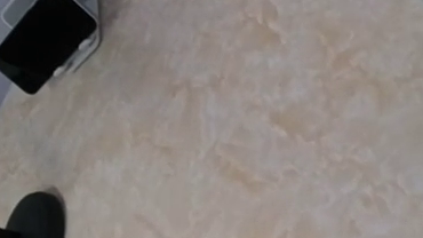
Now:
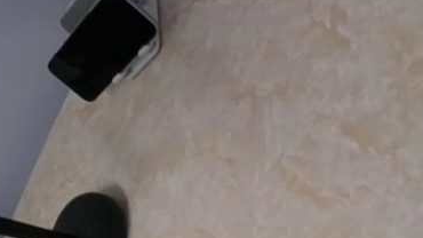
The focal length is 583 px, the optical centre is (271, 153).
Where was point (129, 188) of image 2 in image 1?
[70, 178]
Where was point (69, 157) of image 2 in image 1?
[10, 149]
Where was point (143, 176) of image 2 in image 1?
[83, 166]
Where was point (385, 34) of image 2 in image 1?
[312, 30]
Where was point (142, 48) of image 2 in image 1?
[82, 42]
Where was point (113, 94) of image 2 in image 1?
[54, 87]
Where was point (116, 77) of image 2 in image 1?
[56, 70]
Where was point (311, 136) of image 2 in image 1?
[242, 125]
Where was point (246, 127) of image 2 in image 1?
[182, 117]
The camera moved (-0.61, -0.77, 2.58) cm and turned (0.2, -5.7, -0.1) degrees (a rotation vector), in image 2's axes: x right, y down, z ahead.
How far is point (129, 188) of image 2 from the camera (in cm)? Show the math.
In image 1: (70, 178)
Lens distortion: too large to triangulate
Estimated depth ≈ 58.4 cm
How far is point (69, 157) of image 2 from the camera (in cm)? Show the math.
In image 1: (10, 149)
Lens distortion: too large to triangulate
Estimated depth ≈ 72.1 cm
